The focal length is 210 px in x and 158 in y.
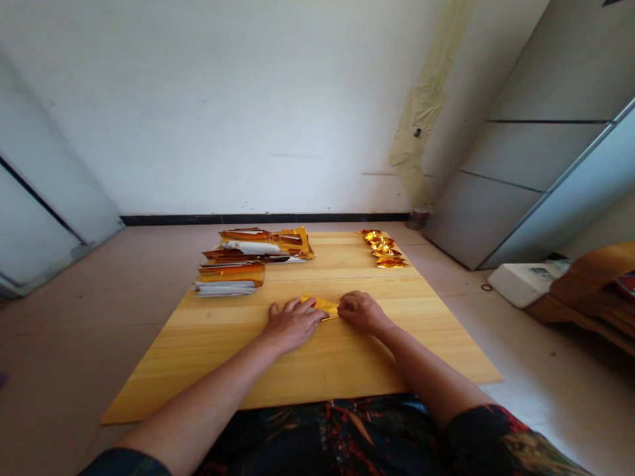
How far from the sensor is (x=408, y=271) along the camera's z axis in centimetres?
58.6

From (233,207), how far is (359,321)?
5.318 feet

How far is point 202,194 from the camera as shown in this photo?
1.583 metres

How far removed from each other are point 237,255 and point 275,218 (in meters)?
1.397

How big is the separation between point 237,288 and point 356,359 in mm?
292

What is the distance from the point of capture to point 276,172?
5.128 ft

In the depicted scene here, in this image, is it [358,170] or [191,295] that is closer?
[191,295]

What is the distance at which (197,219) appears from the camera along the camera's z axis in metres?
1.832

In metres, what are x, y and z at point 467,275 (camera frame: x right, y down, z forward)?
(1.013, 0.340, 1.368)

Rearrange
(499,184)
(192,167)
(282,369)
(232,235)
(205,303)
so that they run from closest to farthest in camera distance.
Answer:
(282,369), (205,303), (232,235), (499,184), (192,167)

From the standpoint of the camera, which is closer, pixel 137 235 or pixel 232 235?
pixel 232 235

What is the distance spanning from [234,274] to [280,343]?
268mm

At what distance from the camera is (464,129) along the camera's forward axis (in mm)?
1296

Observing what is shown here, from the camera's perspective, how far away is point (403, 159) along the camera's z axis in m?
1.550

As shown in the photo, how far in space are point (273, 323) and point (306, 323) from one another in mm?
63

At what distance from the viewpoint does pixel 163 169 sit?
4.739 feet

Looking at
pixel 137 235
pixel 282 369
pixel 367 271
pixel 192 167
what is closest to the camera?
pixel 282 369

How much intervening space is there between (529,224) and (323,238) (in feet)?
3.857

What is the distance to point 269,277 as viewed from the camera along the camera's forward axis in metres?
0.566

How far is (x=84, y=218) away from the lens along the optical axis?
142.0 cm

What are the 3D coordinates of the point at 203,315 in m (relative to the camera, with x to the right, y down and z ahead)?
(-0.232, 0.212, 0.447)

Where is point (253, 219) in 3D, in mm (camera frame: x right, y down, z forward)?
(-561, -225, 1892)

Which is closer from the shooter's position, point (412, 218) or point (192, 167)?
point (192, 167)
